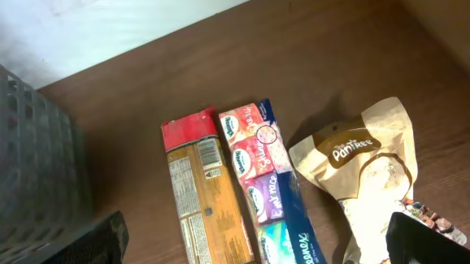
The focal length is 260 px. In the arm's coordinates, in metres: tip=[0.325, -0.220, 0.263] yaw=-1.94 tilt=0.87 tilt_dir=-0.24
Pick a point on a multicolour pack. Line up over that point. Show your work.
Multicolour pack: at (291, 253)
Spot straight below the gripper: (287, 242)
Error right in the picture ≈ 0.003 m
Error up in the picture ≈ -0.011 m
Picture right, in the arm's axes = (cos(yaw), sin(yaw)) = (cos(-1.94), sin(-1.94)) = (-0.361, -0.933)
Picture up, in the arm's axes = (-sin(yaw), cos(yaw)) = (0.933, -0.361)
Move = error right · picture right + error up · picture up = 0.003 · (-0.361, -0.933) + (-0.011) · (0.933, -0.361) = (-0.011, 0.001) m
New position = tip + move = (0.325, -0.220) + (-0.011, 0.001) = (0.314, -0.219) m
Length of the move = √((-0.011)² + 0.001²) = 0.011 m
Lined up already (within 0.02 m)? 0.011 < 0.02, so yes
